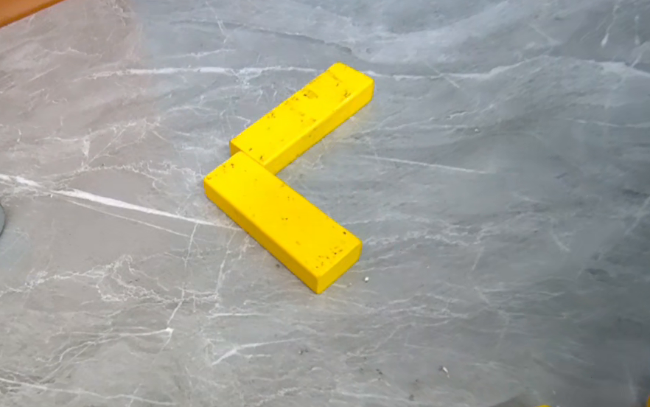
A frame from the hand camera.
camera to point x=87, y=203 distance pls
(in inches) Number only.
11.2
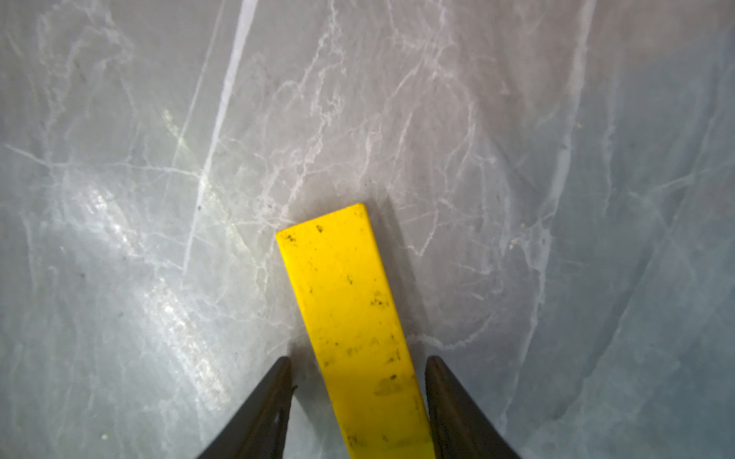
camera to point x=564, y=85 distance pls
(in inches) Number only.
3.9
